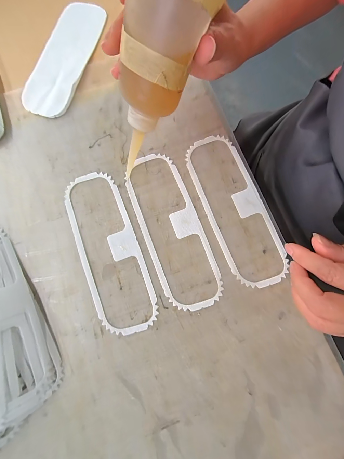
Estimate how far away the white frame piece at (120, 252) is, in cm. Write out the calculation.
Opposite edges: (84, 175), (136, 333)
True size: about 19.4 cm
Apparent size = sqrt((136 - 84)^2 + (333 - 175)^2) = 166 px
Focal length: about 210 px
Depth = focal length * true size / apparent size = 210 * 19.4 / 166 = 24.5 cm
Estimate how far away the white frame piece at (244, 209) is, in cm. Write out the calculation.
Opposite edges: (203, 138), (269, 285)
True size: about 19.6 cm
Apparent size = sqrt((269 - 203)^2 + (285 - 138)^2) = 161 px
Depth = focal length * true size / apparent size = 210 * 19.6 / 161 = 25.6 cm
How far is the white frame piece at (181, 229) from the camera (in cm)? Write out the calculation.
Opposite edges: (145, 156), (201, 309)
True size: about 19.3 cm
Apparent size = sqrt((201 - 145)^2 + (309 - 156)^2) = 163 px
Depth = focal length * true size / apparent size = 210 * 19.3 / 163 = 24.9 cm
